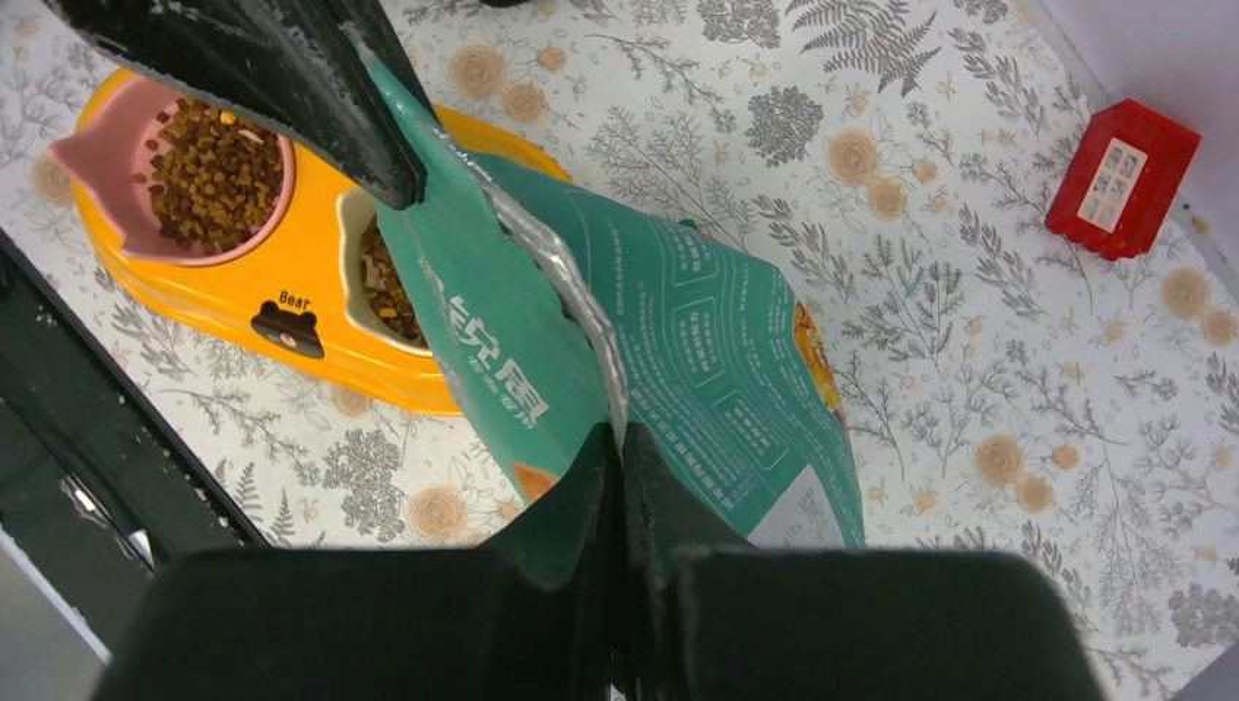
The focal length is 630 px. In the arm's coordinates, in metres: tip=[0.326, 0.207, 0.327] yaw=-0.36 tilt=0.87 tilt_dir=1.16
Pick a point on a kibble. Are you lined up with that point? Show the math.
Kibble: pixel (380, 281)
Where the gripper would land if lowered vertically: (600, 380)
Offset right in the picture ≈ -0.147 m
Offset up in the picture ≈ 0.070 m
Picture right, in the arm's axes = (cos(yaw), sin(yaw)) = (cos(-0.36), sin(-0.36)) = (0.936, -0.352)
Picture up, in the arm's axes = (-sin(yaw), cos(yaw)) = (0.352, 0.936)
Move = offset right * picture right + offset up * picture up = -0.147 * (0.936, -0.352) + 0.070 * (0.352, 0.936) = (-0.113, 0.117) m
Target = tip + move = (0.326, 0.207) + (-0.113, 0.117) = (0.213, 0.324) m
Length of the move = sqrt((-0.113)^2 + 0.117^2) = 0.163 m
Lined up (within 0.02 m)? 0.163 >= 0.02, so no
